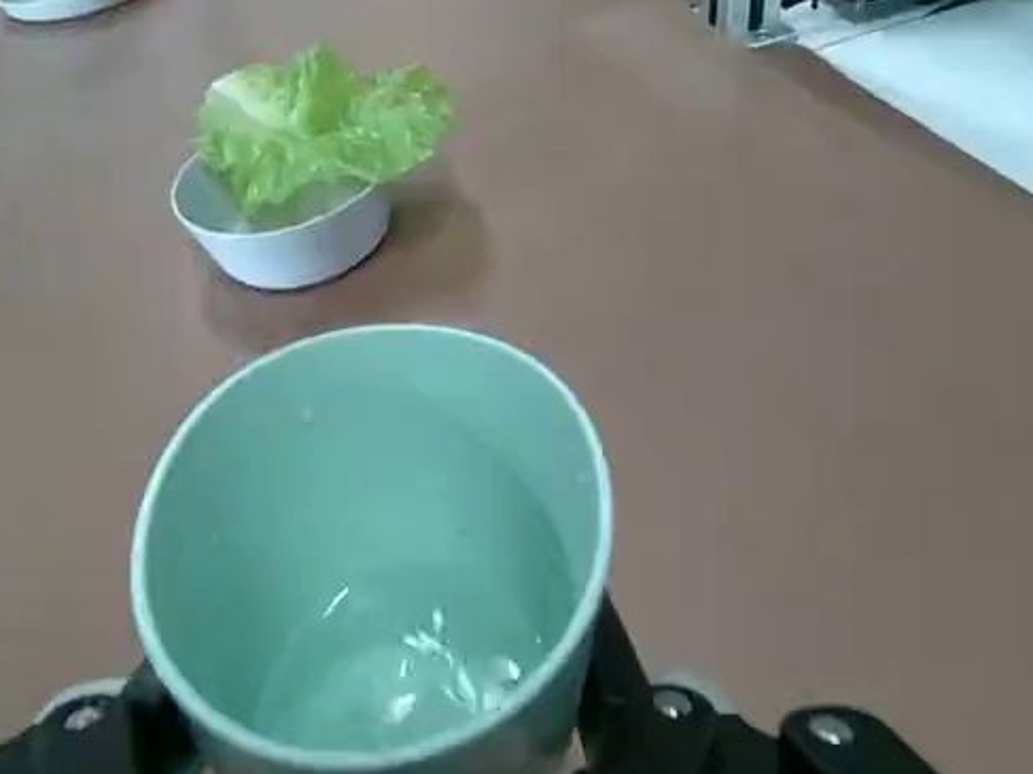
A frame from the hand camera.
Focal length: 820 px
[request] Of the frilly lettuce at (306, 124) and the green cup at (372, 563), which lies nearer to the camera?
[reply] Looks like the green cup.
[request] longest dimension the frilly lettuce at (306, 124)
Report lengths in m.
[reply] Roughly 0.139m at its longest.
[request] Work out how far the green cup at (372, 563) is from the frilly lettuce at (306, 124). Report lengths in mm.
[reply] Estimated: 313mm.
